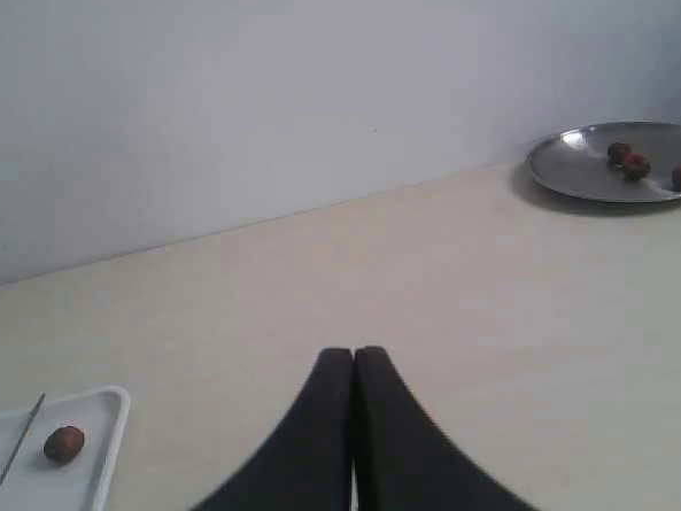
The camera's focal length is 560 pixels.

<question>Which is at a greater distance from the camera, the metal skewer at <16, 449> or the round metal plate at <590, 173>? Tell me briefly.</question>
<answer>That's the round metal plate.</answer>
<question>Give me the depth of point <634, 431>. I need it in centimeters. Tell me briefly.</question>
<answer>33.8 cm from the camera.</answer>
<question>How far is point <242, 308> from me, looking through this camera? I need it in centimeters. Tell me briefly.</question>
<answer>Maybe 51.9 cm.</answer>
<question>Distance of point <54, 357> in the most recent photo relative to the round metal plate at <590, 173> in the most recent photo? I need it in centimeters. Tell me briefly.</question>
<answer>59.0 cm or so.</answer>
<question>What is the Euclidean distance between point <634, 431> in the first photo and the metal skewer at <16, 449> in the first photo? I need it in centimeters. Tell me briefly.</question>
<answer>Looks like 40.8 cm.</answer>
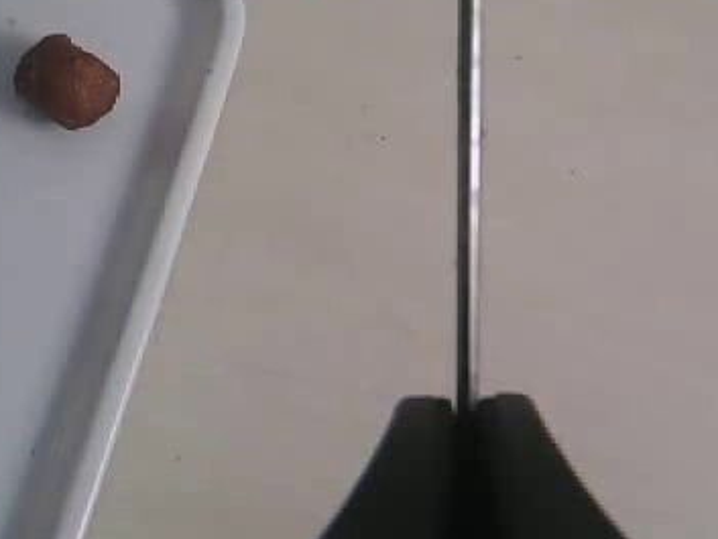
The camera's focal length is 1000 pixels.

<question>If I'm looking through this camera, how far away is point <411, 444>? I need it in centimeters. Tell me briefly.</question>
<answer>I'd say 10.4 cm.</answer>
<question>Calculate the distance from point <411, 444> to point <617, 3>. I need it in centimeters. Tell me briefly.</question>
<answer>About 24.7 cm.</answer>
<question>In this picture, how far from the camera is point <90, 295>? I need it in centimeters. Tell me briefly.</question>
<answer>About 27.5 cm.</answer>
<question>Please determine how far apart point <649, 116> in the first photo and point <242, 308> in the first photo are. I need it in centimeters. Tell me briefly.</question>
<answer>Estimated: 58.4 cm.</answer>
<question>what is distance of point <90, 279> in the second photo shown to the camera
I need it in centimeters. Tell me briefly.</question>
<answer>Approximately 27.6 cm.</answer>
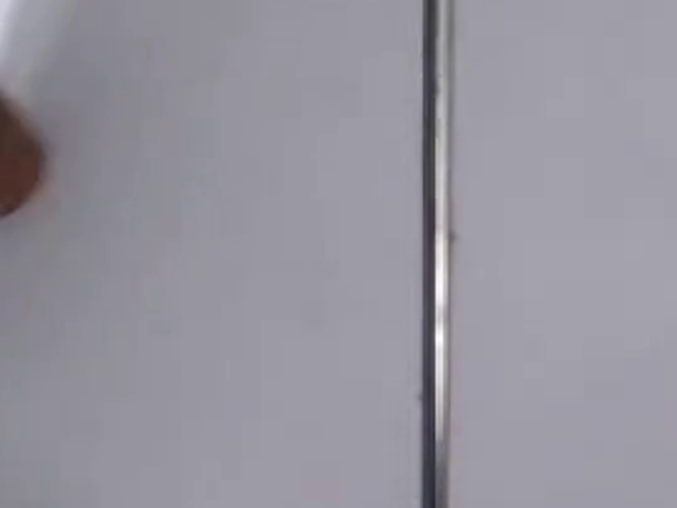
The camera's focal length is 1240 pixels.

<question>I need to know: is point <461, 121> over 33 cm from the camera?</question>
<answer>No</answer>
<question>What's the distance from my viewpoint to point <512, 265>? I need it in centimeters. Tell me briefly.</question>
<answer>Maybe 21.4 cm.</answer>
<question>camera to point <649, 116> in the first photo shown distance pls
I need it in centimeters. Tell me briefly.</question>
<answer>Close to 73.4 cm.</answer>
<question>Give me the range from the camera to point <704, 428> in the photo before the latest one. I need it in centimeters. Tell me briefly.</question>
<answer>It's about 28.8 cm away.</answer>
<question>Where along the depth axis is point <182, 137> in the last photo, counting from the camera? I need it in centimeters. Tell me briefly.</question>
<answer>It's roughly 23.6 cm from the lens.</answer>
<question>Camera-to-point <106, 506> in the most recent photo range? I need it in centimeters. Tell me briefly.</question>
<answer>Maybe 23.5 cm.</answer>
